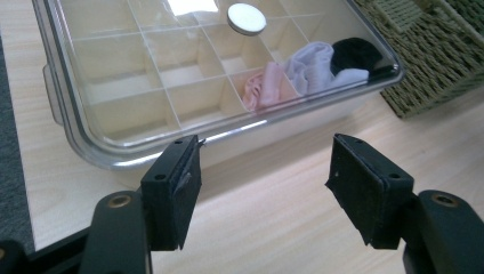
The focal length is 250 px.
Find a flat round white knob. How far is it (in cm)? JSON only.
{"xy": [245, 18], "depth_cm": 21.6}
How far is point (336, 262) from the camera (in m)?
0.224
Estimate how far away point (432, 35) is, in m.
0.278
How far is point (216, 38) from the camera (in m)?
0.265
